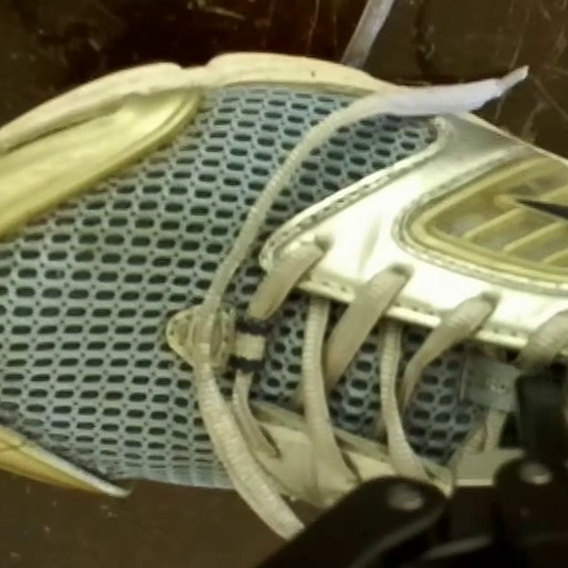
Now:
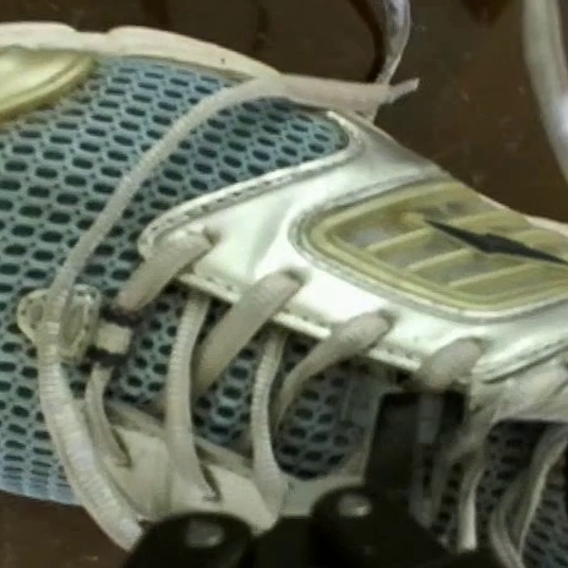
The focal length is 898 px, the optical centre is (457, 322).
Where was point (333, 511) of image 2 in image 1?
on the gripper
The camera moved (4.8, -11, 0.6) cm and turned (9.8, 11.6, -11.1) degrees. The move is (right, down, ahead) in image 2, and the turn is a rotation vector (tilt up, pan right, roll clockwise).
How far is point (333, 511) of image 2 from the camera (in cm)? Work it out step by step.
Same point in image 1: it moves with the camera, so can't triangulate
Depth ≈ 11.8 cm
